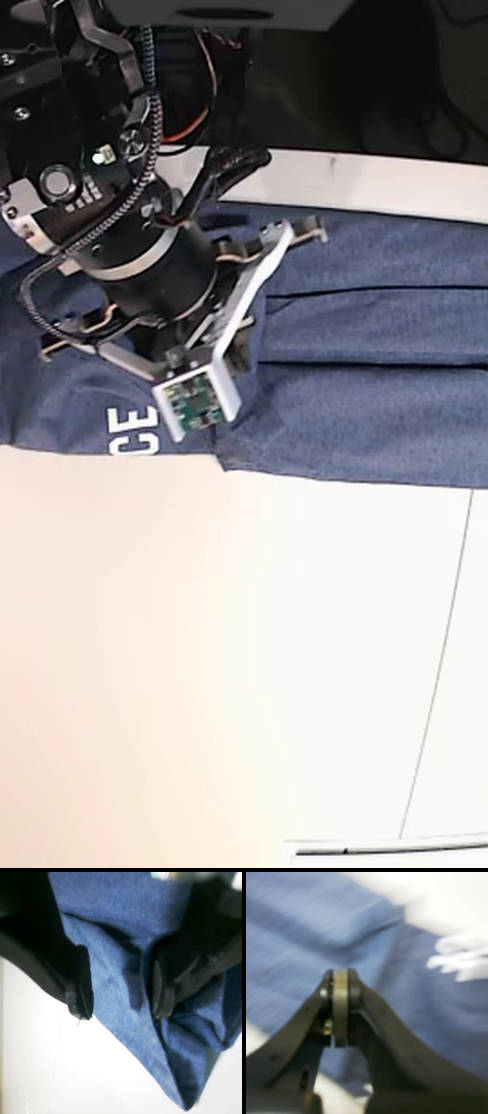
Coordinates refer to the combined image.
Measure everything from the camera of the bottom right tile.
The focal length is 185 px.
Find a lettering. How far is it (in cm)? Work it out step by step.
Position in the image: (464, 959)
Edge pixels: (456, 981), (476, 934)
Apparent size = √((476 - 456)² + (981 - 934)²) = 51 px
Real size ≈ 4.7 cm
Depth = focal length × real size / apparent size = 185 × 4.7 / 51 = 17.0 cm
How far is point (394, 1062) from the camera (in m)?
0.059
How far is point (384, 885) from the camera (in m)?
0.181
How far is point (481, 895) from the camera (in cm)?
17.0
